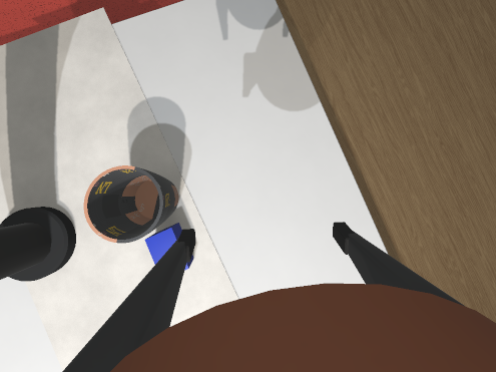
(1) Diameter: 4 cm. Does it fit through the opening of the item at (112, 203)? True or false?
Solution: True.
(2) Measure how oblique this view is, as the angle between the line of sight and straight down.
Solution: 4°.
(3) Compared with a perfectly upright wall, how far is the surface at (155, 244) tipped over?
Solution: 90°.
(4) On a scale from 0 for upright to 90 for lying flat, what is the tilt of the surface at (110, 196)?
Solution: 3°.
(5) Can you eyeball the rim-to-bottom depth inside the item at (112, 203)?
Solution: 11 cm.
